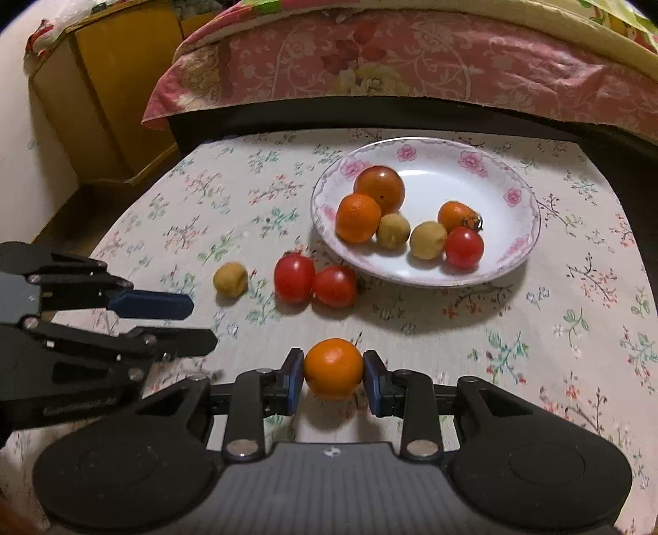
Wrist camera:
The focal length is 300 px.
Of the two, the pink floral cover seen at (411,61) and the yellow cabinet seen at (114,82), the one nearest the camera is the pink floral cover.
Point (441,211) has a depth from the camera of 22 centimetres.
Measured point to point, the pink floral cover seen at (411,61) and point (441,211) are 21 centimetres apart.
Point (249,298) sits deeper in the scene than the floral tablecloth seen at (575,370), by 8 centimetres.
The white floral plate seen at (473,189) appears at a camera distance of 25 centimetres.
